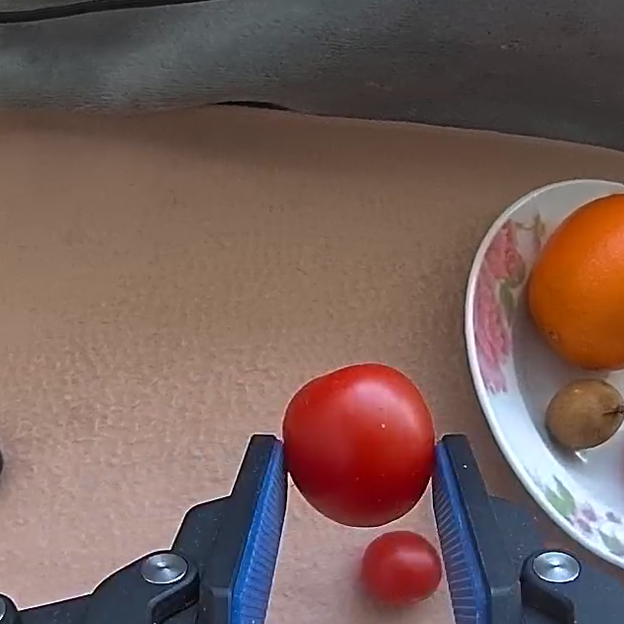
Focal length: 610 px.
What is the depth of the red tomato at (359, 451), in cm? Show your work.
True size ≈ 3.2 cm
Edge pixels: (350, 366), (368, 526)
Apparent size = √((368 - 350)² + (526 - 366)²) = 161 px
Depth = focal length · true size / apparent size = 610 · 3.2 / 161 = 12.1 cm
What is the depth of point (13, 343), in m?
0.197
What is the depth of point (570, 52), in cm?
23.1
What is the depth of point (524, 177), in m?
0.287
